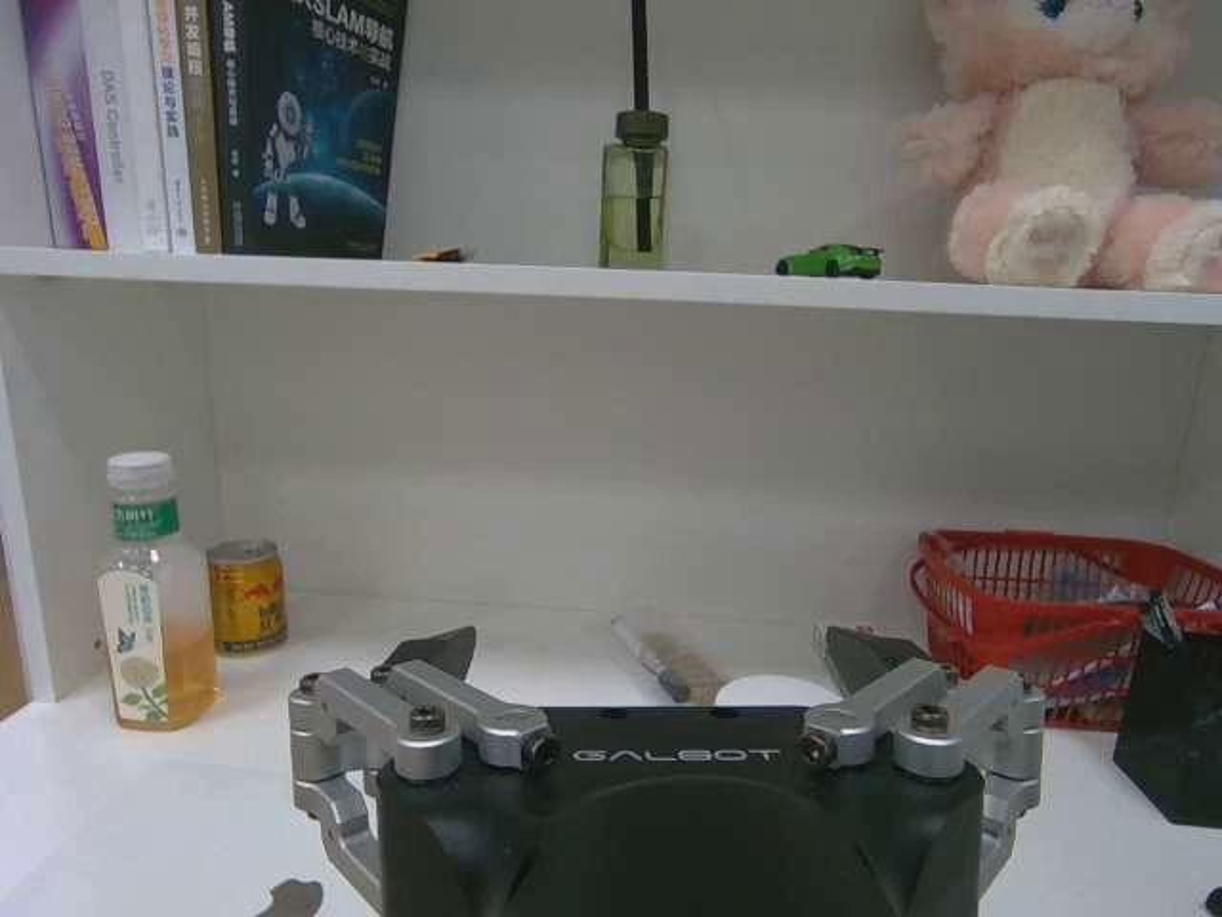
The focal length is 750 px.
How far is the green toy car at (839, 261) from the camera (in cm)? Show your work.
Real span ≈ 7.8 cm
Opposite edges: (778, 261), (883, 261)
Apparent span = 883 - 778 = 105 px
Distance from the camera = focal length × real span / apparent span = 750 × 7.8 / 105 = 55.7 cm
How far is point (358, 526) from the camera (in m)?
0.788
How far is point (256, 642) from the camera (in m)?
0.667
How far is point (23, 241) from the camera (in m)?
0.535
